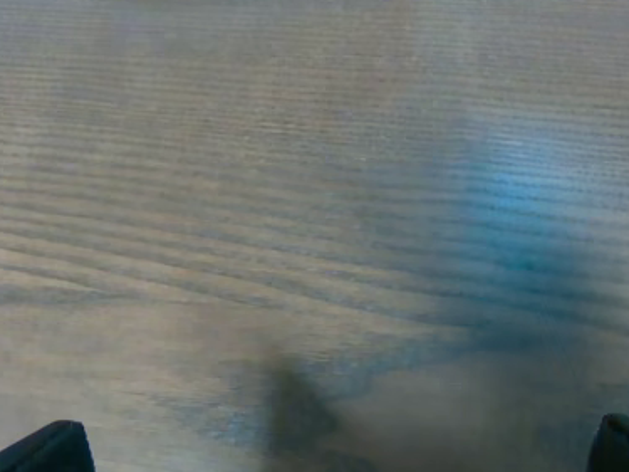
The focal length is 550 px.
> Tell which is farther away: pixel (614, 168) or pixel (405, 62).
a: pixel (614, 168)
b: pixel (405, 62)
b
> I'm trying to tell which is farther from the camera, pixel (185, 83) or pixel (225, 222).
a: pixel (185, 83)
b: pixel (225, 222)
a
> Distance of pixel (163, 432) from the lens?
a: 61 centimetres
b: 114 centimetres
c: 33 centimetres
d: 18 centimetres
d
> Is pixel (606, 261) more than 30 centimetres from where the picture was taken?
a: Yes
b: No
b
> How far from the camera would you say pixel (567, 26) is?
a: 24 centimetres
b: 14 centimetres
a
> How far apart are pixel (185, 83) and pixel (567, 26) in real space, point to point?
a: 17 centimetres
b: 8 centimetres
a
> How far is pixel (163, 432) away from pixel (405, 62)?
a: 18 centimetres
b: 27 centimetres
a
